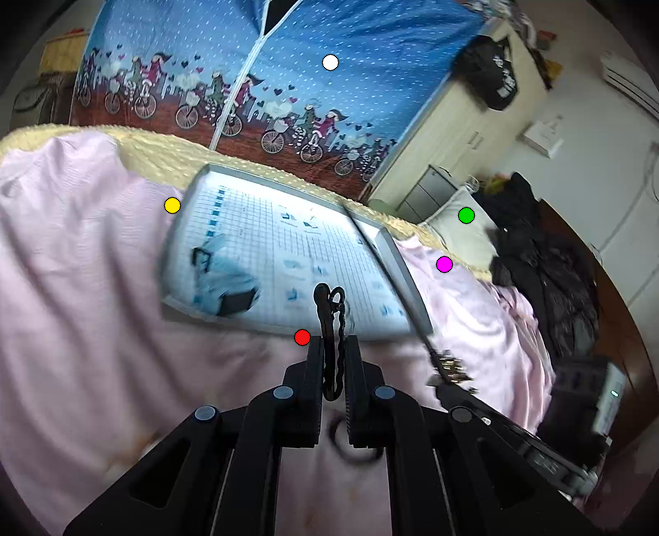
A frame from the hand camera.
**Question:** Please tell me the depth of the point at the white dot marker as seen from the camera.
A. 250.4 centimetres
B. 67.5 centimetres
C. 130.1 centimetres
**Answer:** B

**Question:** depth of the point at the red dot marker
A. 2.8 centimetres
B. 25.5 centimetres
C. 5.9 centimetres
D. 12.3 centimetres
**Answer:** B

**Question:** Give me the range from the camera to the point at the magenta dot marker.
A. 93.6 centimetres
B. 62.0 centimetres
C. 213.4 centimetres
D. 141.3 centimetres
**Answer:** B

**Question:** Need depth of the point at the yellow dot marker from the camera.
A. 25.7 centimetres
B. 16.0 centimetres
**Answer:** A

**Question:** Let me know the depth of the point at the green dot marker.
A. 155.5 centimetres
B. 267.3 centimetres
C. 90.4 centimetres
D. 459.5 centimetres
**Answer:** C

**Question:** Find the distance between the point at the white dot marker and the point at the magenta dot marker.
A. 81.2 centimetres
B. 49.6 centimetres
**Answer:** A

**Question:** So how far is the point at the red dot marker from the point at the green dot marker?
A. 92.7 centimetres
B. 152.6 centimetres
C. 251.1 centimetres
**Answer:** A

